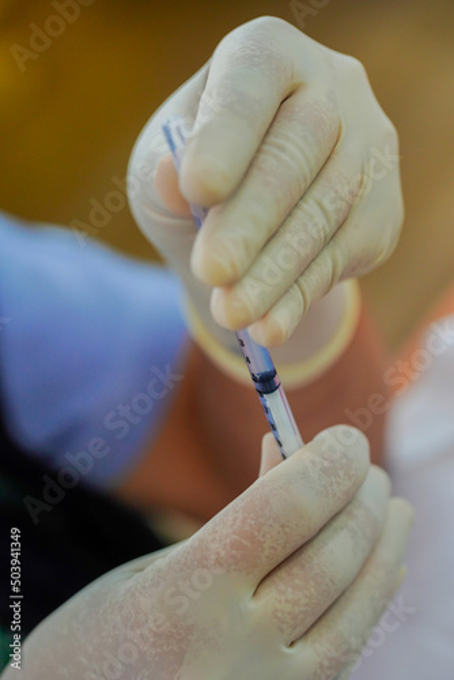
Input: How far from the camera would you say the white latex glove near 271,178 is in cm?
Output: 29.7
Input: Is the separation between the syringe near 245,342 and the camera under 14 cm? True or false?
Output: False
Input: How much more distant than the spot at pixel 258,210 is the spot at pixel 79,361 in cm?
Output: 14.4
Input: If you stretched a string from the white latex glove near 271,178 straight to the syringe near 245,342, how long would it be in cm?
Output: 4.8
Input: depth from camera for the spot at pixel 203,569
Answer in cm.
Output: 30.2
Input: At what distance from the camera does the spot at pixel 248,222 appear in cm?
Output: 28.5
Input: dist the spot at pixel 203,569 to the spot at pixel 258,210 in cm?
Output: 10.2
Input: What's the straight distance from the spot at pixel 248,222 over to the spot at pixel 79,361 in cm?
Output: 16.7
